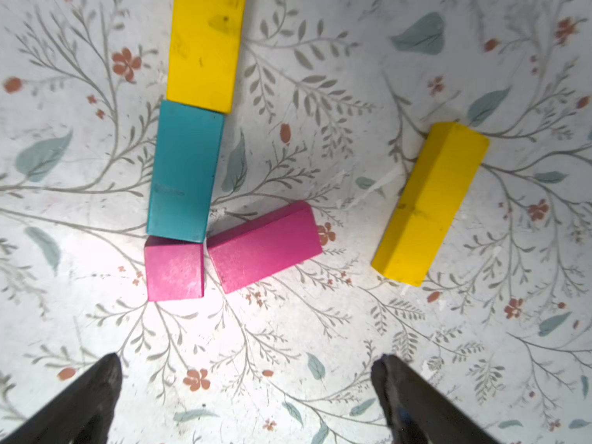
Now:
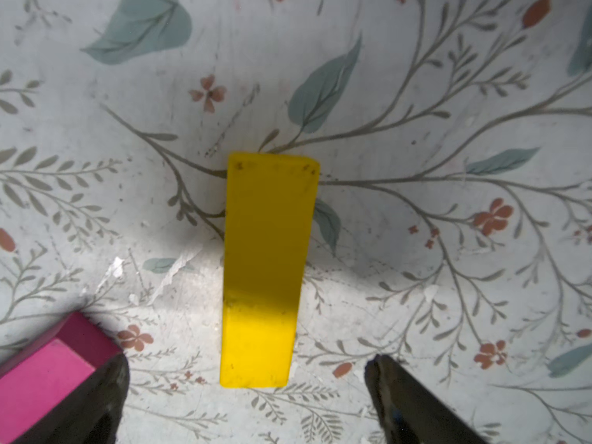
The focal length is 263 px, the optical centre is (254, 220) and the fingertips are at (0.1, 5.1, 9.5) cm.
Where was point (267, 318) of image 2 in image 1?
[431, 230]
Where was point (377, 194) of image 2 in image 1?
[491, 176]
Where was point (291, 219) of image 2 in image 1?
[467, 168]
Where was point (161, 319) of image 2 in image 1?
[347, 223]
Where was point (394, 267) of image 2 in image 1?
[484, 227]
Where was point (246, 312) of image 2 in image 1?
[422, 222]
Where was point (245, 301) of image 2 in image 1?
[425, 214]
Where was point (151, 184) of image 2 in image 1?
[385, 127]
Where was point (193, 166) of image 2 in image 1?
[411, 124]
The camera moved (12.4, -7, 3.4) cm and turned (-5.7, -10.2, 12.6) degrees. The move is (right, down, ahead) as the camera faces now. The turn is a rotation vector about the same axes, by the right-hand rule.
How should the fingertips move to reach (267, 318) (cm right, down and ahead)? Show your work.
Same point in image 1: (431, 230)
Lens distortion: small
Without the rotation = (431, 230) rotated by (5.7, 10.2, -12.6) degrees = (505, 152)
Parallax in x = 505 − 267 = 238 px
Pixels from centre = 505 − 254 = 251 px
Depth = (focal length × move right − pixels from centre × move ahead) / parallax = (263 × 12.4 − 251 × 3.4) / 238 = (3261.2 − 853.4) / 238 = 2407.8 / 238 = 10.1 cm
Right of the camera ≈ 0.5 cm
Down from the camera ≈ 3.5 cm
Offset = (right, down, depth) − fingertips = (0.5, 3.5, 10.1) − (0.1, 5.1, 9.5) = (0.4, -1.6, 0.6) cm
Between the fingers? maybe
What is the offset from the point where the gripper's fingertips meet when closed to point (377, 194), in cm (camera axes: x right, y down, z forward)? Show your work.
Same point in image 1: (491, 176)
Lens distortion: small
Without the rotation = (491, 176) rotated by (5.7, 10.2, -12.6) degrees = (581, 66)
Parallax in x = 581 − 377 = 204 px
Pixels from centre = 581 − 254 = 327 px
Depth = (focal length × move right − pixels from centre × move ahead) / parallax = (263 × 12.4 − 327 × 3.4) / 204 = (3261.2 − 1111.8) / 204 = 2149.4 / 204 = 10.5 cm
Right of the camera = (x − centre x) × depth / focal length = (377 − 254) × 10.5 / 263 = 4.9 cm
Down from the camera = (y − centre y) × depth / focal length = (194 − 220) × 10.5 / 263 = -1.0 cm
Offset = (right, down, depth) − fingertips = (4.9, -1.0, 10.5) − (0.1, 5.1, 9.5) = (4.8, -6.1, 1.0) cm
Between the fingers? no
